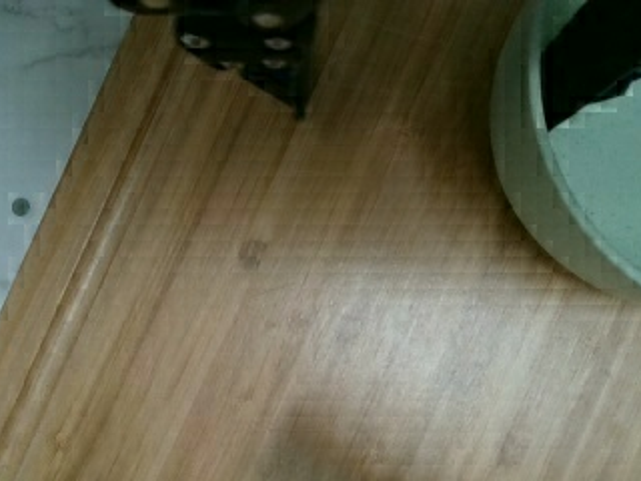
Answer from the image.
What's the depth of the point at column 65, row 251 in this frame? 7.4 in
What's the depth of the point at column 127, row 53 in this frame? 7.4 in
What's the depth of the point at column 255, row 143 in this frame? 7.5 in
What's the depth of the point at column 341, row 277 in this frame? 7.5 in
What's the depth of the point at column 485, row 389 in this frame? 7.4 in
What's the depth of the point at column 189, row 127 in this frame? 7.5 in
